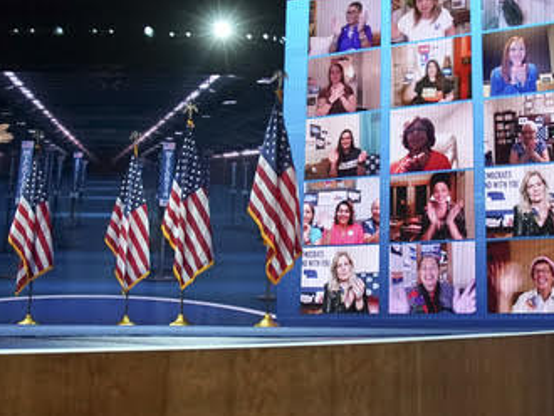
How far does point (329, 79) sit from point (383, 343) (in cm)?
538

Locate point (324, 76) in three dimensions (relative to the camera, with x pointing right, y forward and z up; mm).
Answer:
(431, 6666, 1186)

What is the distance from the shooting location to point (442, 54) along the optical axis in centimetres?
618

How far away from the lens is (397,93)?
249 inches

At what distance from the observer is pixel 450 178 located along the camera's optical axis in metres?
6.03

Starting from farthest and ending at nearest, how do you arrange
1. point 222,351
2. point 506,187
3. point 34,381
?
point 506,187 > point 222,351 > point 34,381

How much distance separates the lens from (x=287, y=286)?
21.5 ft

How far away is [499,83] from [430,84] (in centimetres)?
58

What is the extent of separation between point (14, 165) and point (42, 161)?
41cm

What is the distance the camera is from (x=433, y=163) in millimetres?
6107

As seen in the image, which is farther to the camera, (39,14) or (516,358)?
(39,14)

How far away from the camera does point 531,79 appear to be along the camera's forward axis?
578 cm

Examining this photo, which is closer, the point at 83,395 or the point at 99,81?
the point at 83,395

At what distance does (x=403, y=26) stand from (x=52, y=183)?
178 inches

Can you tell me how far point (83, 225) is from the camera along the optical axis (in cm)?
868

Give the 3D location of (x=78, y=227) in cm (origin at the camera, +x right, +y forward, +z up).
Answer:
(-225, 867, -21)

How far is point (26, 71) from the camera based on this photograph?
27.8 feet

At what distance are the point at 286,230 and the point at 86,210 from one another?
3.66m

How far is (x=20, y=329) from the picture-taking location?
3.17 m

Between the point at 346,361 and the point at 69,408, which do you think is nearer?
the point at 69,408

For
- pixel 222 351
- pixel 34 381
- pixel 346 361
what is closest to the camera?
pixel 34 381

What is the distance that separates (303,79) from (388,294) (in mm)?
2074

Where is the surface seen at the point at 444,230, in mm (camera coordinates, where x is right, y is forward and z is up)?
(1341, 5993, -180)
